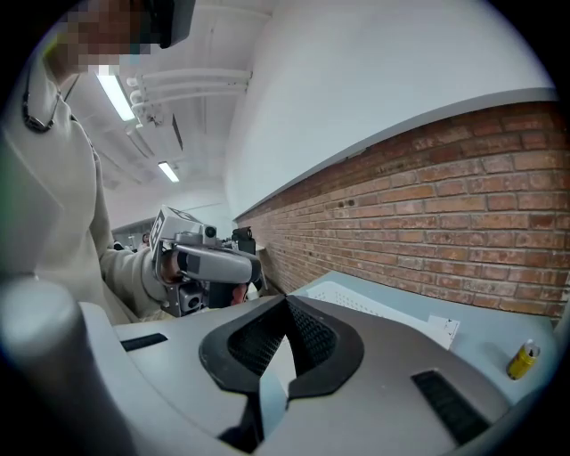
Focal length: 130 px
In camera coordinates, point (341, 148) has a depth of 50.8 cm.
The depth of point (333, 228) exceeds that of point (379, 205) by 30.1 cm.
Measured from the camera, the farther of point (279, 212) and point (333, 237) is point (279, 212).
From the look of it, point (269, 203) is 167.0 cm from the camera.
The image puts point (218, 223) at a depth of 409.0 cm.
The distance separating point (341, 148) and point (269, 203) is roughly 124.2 cm.
